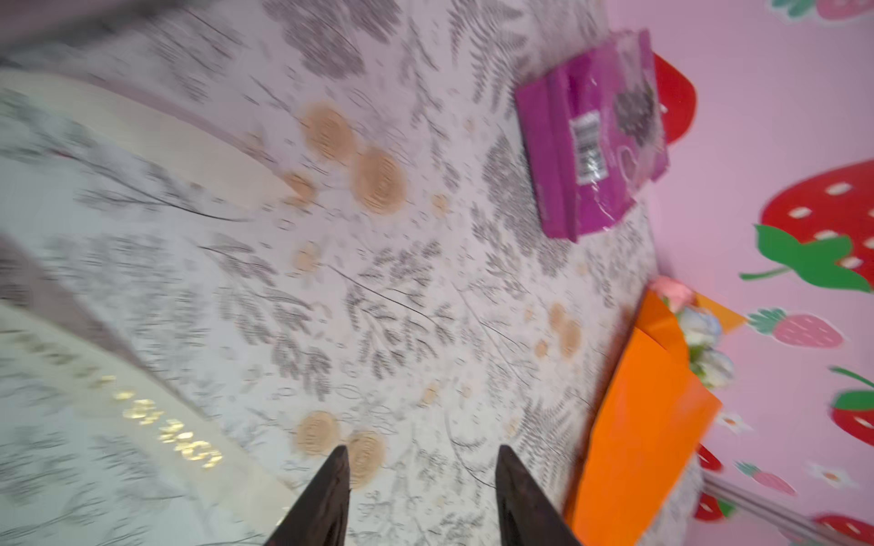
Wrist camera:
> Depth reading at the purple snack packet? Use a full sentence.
From the lens, the purple snack packet is about 23.1 cm away.
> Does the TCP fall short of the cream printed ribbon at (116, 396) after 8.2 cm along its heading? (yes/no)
no
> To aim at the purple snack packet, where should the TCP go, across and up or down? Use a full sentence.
The end effector points straight at the purple snack packet after shifting 12.9 cm right and 9.1 cm up.
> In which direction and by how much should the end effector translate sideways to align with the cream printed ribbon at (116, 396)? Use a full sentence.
With respect to the gripper tips, the lateral displacement of the cream printed ribbon at (116, 396) is 14.4 cm left.
